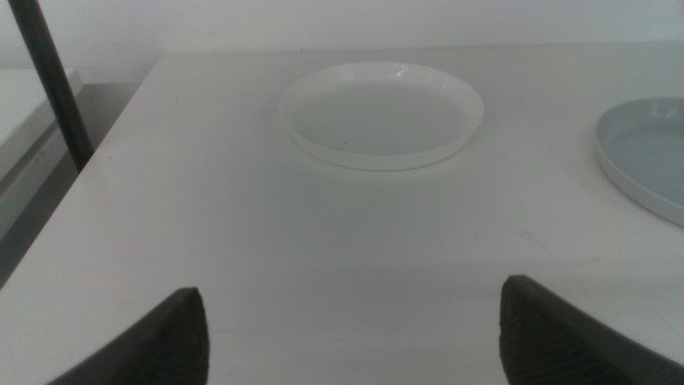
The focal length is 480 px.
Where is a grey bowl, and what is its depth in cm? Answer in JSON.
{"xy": [647, 150], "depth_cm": 40.2}
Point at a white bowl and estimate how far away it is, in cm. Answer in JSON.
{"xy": [381, 112], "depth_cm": 46.6}
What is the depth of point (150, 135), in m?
0.441
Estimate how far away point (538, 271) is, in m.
0.298
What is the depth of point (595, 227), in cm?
32.9
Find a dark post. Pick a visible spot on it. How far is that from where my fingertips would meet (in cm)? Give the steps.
Where the fingertips would meet: at (357, 318), depth: about 11.9 cm
Dark post: at (48, 79), depth: about 37.7 cm
Forward = object depth - fingertip depth = 37.7 - 11.9 = 25.8 cm
Right of the fingertips: about -23.1 cm
Down from the fingertips: about -11.9 cm
Distance = sqrt(forward^2 + right^2 + down^2) = sqrt(25.8^2 + (-23.1)^2 + (-11.9)^2) = 36.6 cm
